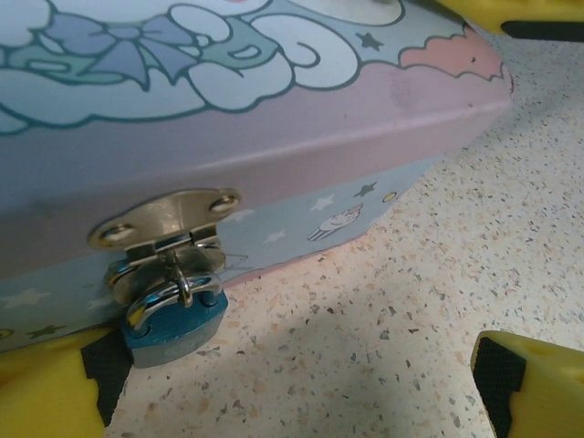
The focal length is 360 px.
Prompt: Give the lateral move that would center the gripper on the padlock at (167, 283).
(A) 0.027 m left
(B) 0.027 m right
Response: (A)

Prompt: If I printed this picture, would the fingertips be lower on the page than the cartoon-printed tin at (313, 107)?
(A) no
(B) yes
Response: (B)

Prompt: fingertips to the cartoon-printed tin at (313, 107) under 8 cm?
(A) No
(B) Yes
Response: (B)

